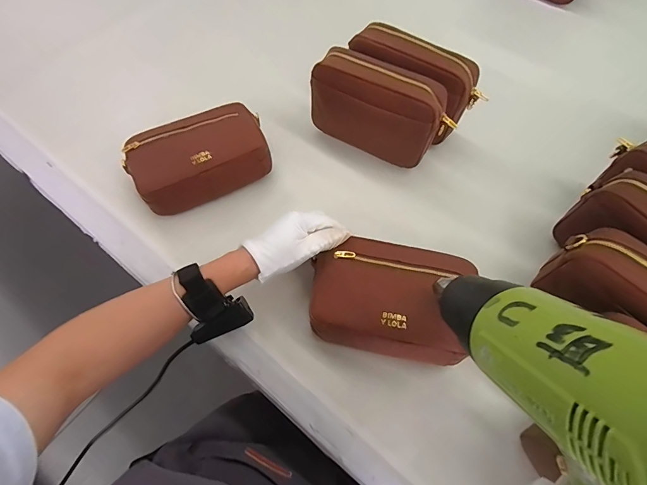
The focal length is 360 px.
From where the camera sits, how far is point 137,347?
35.2 cm

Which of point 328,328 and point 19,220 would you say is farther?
point 19,220

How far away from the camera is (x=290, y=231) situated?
1.340 feet

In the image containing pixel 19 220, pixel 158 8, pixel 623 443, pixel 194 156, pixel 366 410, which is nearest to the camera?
pixel 623 443

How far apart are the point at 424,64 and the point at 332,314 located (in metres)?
0.367

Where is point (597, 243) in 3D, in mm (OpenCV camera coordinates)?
(285, 1, 370)

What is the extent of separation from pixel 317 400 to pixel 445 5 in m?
0.811

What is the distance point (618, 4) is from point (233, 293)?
0.874m

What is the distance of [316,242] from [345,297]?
0.072m

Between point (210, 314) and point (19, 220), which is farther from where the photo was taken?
point (19, 220)

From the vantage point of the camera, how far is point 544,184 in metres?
0.525

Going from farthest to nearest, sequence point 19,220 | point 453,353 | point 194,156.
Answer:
point 19,220 > point 194,156 > point 453,353

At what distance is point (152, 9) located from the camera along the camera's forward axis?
0.738 metres

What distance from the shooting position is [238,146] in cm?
49.3

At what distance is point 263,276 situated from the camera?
0.398 m

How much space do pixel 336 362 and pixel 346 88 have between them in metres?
0.369

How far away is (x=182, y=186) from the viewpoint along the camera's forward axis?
18.88 inches

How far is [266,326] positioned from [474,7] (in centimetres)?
77.4

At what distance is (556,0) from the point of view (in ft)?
2.313

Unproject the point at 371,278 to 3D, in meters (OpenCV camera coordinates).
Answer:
(0.055, 0.041, 0.408)

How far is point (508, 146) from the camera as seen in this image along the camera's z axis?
0.554 meters

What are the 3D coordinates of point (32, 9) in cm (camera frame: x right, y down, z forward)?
(-84.4, -67.7, 103.1)
